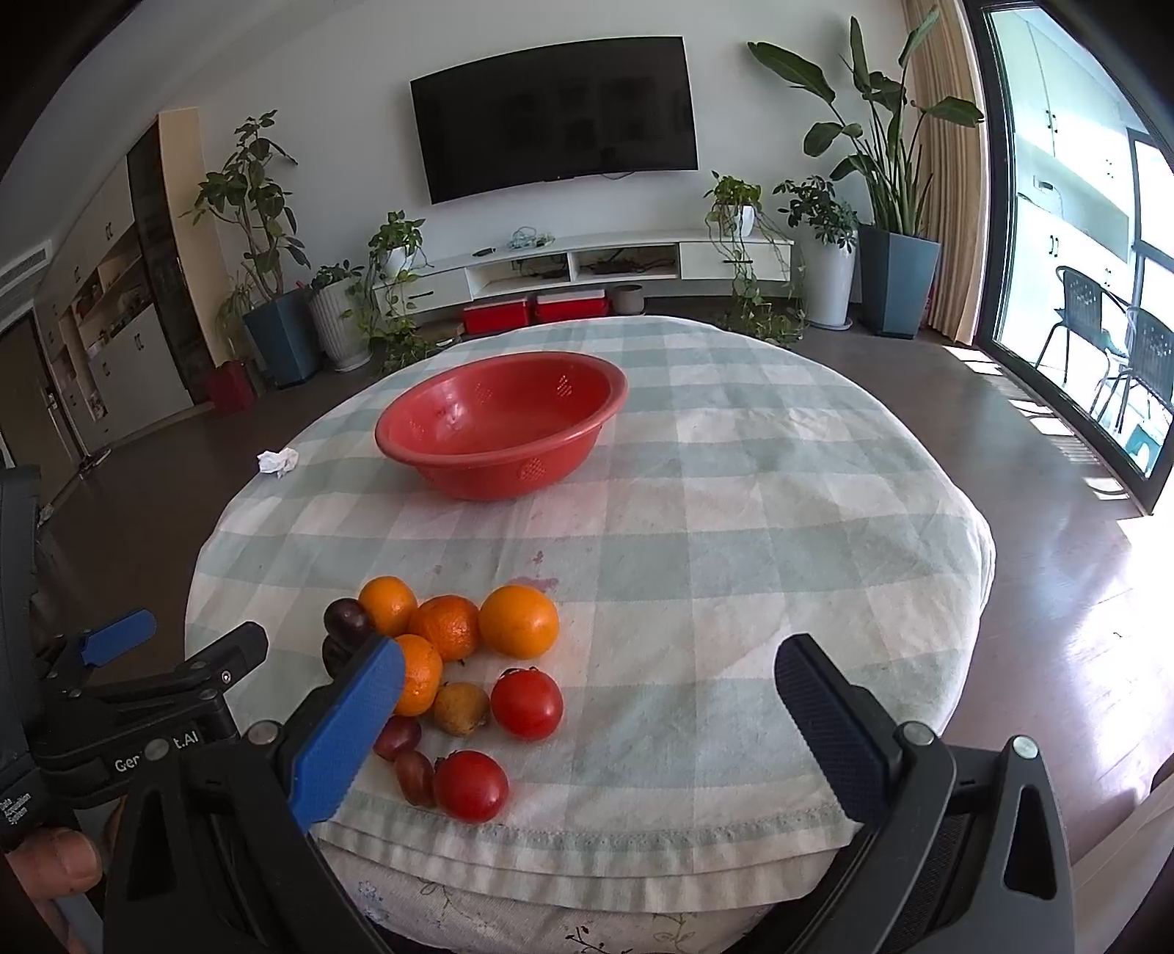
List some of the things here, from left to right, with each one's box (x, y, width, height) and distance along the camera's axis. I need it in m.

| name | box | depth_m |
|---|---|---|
| crumpled white tissue | [258, 448, 41, 30] | 0.399 |
| potted plant | [309, 260, 62, 113] | 1.904 |
| orange fruit | [358, 576, 60, 62] | 0.226 |
| red plastic basin | [375, 352, 252, 148] | 0.406 |
| orange fruit | [394, 634, 49, 83] | 0.184 |
| white tv stand | [405, 230, 387, 83] | 2.027 |
| orange fruit | [408, 595, 73, 68] | 0.212 |
| brown round fruit | [432, 682, 58, 56] | 0.184 |
| red tomato | [433, 751, 75, 72] | 0.148 |
| red storage box | [463, 298, 68, 37] | 2.128 |
| orange fruit | [479, 584, 80, 76] | 0.210 |
| red tomato | [491, 668, 73, 72] | 0.178 |
| red storage box | [536, 289, 74, 34] | 2.059 |
| potted plant | [706, 171, 56, 68] | 1.542 |
| potted plant | [774, 176, 84, 154] | 1.518 |

